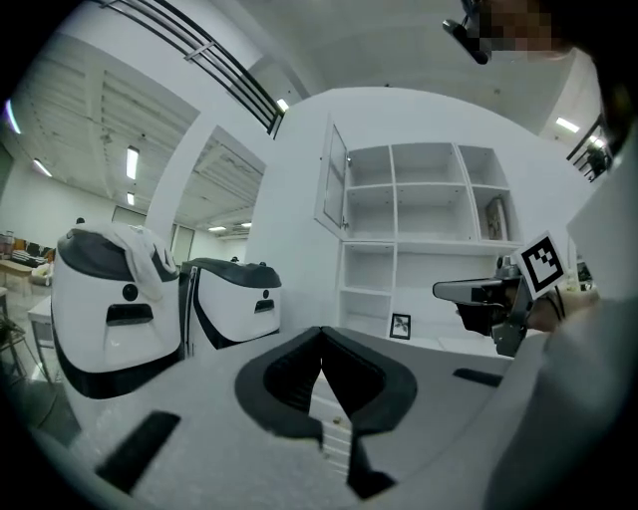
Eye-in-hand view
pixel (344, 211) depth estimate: 0.802 m
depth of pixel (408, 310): 0.803 m
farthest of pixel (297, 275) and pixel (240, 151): pixel (240, 151)
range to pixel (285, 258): 1.274 m
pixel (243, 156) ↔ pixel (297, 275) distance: 1.593 m
